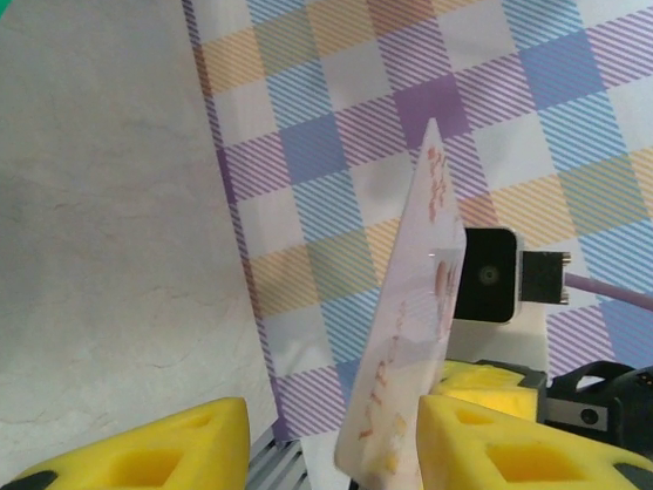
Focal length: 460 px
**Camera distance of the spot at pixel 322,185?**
0.667 meters.

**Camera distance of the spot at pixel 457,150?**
0.629 meters.

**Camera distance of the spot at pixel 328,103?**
0.676 meters.

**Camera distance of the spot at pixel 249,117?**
0.702 meters.

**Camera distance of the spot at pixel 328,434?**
0.634 meters.

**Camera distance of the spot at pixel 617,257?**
0.574 meters.

